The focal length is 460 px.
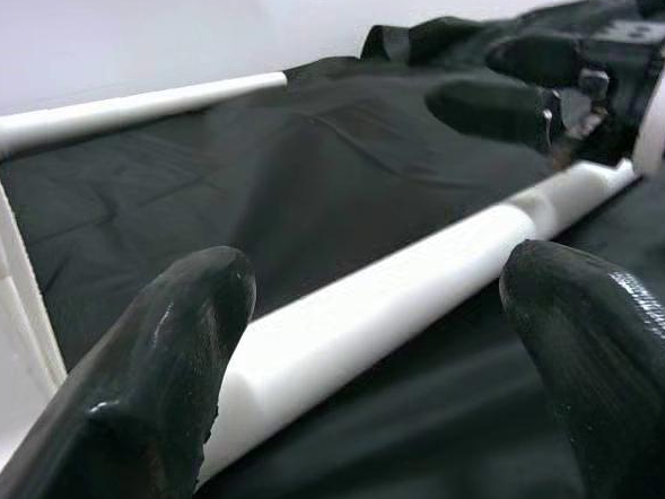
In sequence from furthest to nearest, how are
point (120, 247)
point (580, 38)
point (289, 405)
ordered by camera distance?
point (120, 247) > point (580, 38) > point (289, 405)

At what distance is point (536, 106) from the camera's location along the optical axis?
0.201m

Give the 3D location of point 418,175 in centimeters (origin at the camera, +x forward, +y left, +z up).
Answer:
(33.6, -6.4, 5.5)

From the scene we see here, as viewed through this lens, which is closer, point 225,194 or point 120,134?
point 225,194

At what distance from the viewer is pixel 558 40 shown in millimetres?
208

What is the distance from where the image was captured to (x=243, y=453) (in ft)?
0.478

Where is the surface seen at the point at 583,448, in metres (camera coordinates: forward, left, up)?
(0.071, -0.040, -0.031)

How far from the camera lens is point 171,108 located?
523 mm

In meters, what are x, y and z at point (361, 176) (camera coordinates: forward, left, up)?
(0.345, -0.022, 0.056)

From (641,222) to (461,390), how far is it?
16.4 centimetres

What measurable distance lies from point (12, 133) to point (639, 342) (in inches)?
21.00

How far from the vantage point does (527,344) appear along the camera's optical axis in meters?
0.090

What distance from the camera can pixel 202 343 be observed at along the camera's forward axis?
0.072 m

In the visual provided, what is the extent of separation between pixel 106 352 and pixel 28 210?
1.130ft

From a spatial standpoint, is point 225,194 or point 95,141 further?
point 95,141

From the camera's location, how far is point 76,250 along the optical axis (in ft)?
0.925

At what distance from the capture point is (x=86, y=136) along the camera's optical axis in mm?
482

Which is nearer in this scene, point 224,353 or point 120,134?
point 224,353

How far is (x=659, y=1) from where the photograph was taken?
0.200 meters

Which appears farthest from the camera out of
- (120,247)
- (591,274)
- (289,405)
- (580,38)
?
(120,247)

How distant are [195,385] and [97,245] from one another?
253mm

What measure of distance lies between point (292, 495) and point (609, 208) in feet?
0.773

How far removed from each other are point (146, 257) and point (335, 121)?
0.849 feet
